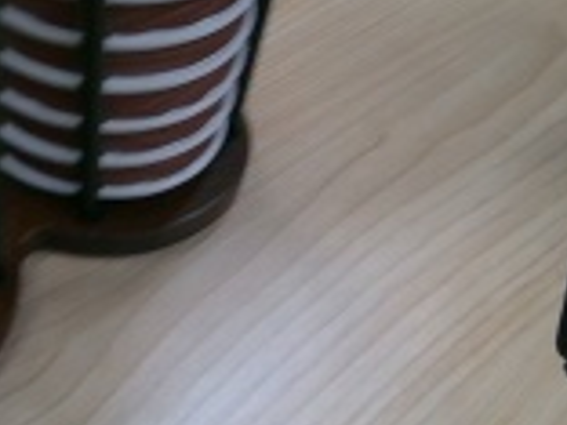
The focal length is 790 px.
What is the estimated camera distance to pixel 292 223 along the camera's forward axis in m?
0.271

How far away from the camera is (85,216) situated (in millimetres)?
231

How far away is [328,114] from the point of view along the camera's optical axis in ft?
1.042

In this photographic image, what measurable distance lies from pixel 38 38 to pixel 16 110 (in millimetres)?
30

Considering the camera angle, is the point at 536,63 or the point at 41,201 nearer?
the point at 41,201

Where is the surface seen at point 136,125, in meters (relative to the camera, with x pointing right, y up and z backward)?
(-0.041, 0.024, -0.216)

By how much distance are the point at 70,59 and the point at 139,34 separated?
0.019 m

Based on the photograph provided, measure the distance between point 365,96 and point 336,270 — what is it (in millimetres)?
96

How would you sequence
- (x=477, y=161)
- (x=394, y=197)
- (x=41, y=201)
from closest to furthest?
1. (x=41, y=201)
2. (x=394, y=197)
3. (x=477, y=161)

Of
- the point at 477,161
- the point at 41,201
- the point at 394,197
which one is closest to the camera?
the point at 41,201

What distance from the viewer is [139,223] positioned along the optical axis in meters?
0.239

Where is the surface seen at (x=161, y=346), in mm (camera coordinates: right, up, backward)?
(-35, -39, -225)

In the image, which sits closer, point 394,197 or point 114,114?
point 114,114

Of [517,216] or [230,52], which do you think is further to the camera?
[517,216]

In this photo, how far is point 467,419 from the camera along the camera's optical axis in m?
0.235

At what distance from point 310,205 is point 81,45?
0.117 m

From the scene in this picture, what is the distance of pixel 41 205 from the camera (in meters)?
0.232

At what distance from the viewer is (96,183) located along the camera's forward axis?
22.3 cm

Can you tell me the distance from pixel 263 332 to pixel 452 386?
55 mm

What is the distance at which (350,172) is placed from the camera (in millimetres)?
297

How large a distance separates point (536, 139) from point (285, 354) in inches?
6.06

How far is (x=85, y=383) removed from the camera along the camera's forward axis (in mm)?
211

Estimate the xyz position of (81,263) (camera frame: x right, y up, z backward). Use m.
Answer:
(-0.062, -0.016, -0.238)
